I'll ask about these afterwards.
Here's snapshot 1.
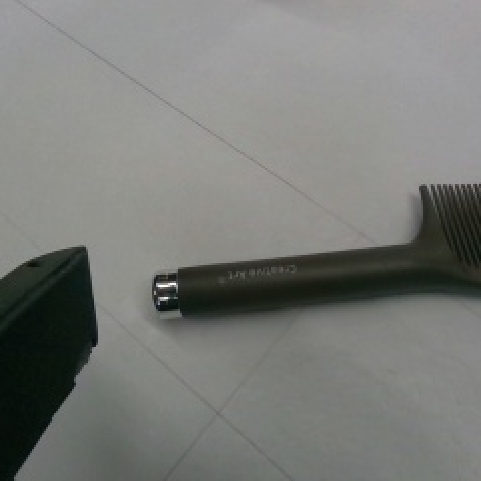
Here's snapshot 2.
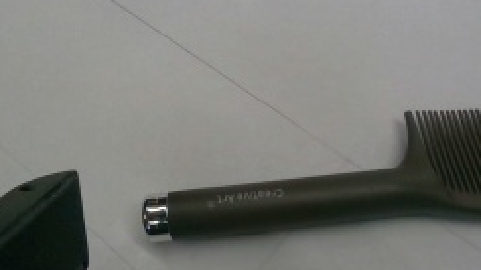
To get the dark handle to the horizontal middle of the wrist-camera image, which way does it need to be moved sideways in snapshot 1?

Left

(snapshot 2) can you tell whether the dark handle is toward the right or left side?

Right

